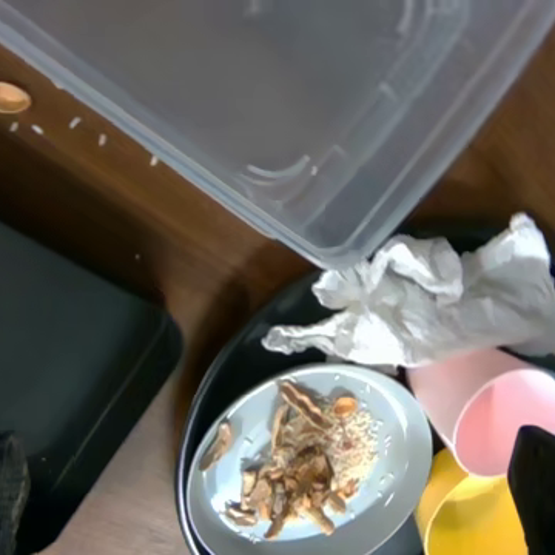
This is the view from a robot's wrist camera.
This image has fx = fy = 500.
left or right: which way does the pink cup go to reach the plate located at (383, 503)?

left

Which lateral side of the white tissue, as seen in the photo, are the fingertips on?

left

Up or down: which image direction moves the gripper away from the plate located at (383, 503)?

up

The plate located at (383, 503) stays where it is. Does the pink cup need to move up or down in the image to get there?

down

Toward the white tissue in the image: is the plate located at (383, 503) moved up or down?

up

